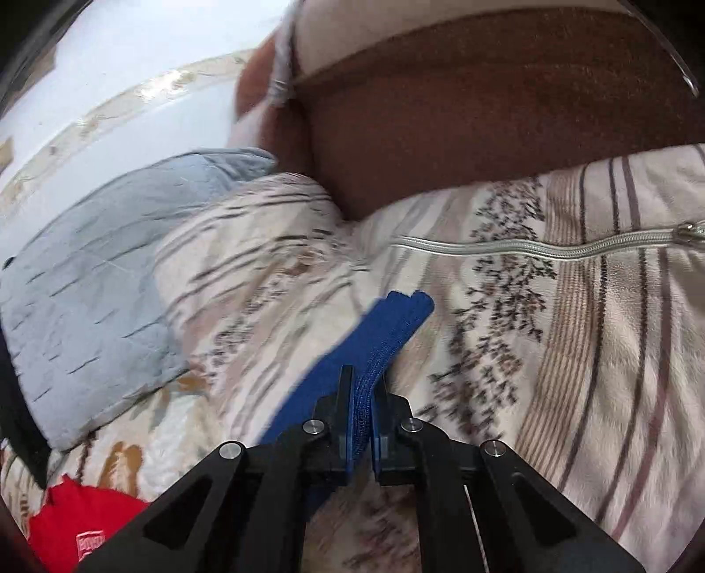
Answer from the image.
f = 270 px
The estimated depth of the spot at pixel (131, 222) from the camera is 292 millimetres.
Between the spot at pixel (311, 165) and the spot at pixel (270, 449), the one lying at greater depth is the spot at pixel (311, 165).
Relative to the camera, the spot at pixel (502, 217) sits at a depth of 160 millimetres.
